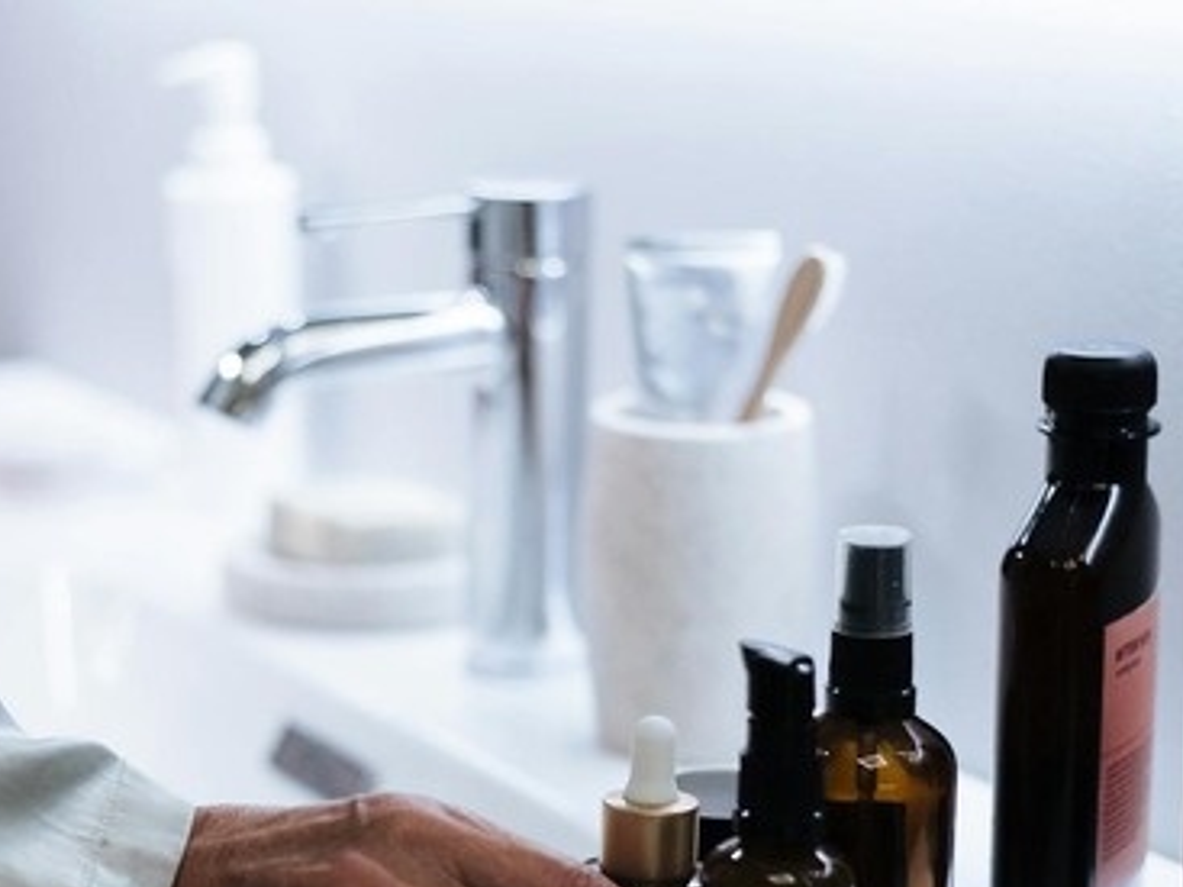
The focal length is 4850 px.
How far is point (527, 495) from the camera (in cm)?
166.6
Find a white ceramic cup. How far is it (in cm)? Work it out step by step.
Position in the image: (694, 562)
Edge pixels: (678, 756), (720, 424)
Size in the image = √((720 − 678)² + (756 − 424)²) = 335 px
Real size ≈ 10.4 cm
Distance from the camera = focal length × real size / size in the image = 4850 × 10.4 / 335 = 150.6 cm
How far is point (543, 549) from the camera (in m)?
1.664
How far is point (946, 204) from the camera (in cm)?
148.9
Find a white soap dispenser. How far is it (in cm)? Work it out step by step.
Position in the image: (227, 217)
Edge pixels: (195, 401), (227, 40)
Size in the image = √((227 − 195)² + (401 − 40)²) = 362 px
Real size ≈ 14.2 cm
Distance from the camera = focal length × real size / size in the image = 4850 × 14.2 / 362 = 190.2 cm
